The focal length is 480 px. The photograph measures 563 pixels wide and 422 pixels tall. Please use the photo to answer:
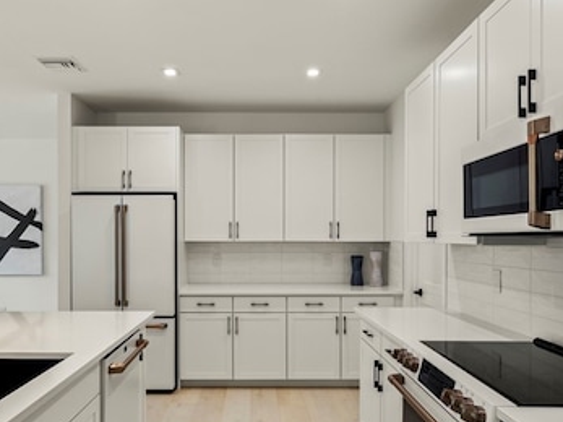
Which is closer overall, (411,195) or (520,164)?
(520,164)

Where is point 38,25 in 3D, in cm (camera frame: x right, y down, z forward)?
(-148, -112, 286)

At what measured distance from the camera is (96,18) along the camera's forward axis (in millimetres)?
2783

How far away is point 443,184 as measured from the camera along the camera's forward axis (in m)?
2.55

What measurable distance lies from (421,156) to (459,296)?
0.94 meters

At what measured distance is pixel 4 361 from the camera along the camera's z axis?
1.85 m

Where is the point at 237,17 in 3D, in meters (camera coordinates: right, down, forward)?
(-0.26, -1.11, 2.81)

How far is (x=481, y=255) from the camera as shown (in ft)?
9.30

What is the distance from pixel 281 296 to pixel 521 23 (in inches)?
114

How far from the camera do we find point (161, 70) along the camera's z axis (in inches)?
144

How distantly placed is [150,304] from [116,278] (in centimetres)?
37

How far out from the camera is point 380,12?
9.20 ft

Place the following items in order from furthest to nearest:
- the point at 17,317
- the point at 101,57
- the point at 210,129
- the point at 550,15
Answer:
the point at 210,129 → the point at 101,57 → the point at 17,317 → the point at 550,15

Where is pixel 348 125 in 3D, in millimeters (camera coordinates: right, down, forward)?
(660, -855, 4963)

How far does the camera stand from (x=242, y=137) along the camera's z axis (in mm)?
4549

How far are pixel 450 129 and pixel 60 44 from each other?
8.25 ft

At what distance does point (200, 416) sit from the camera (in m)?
3.53

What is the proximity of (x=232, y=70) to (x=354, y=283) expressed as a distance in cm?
224

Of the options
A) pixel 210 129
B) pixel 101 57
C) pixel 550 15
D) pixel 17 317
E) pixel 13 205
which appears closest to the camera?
pixel 550 15

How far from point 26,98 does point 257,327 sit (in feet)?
9.79

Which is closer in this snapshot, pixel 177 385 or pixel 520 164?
pixel 520 164

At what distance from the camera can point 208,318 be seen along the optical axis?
4.18 m
